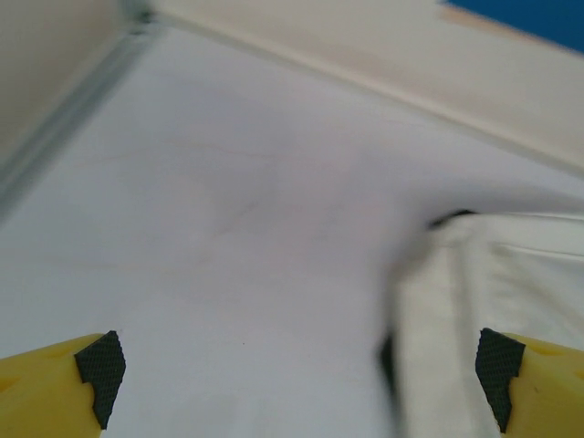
Prompt: If you measured from the camera, would the spot at 31,95 or the spot at 97,321 be closer?
Response: spot at 97,321

Prompt: If you measured from the camera, would the spot at 191,42 or the spot at 138,331 be closer?
Response: spot at 138,331

Prompt: If you measured from the camera, would the spot at 46,359 or the spot at 393,351 be closer?
Response: spot at 46,359

Prompt: How far is the spot at 522,246 from where the picture was taken? In centimetres, please.
Response: 33.7

Prompt: How much distance lies between the spot at 191,42 and the spot at 138,331, point to point? In centimetres, please.
Response: 38.4

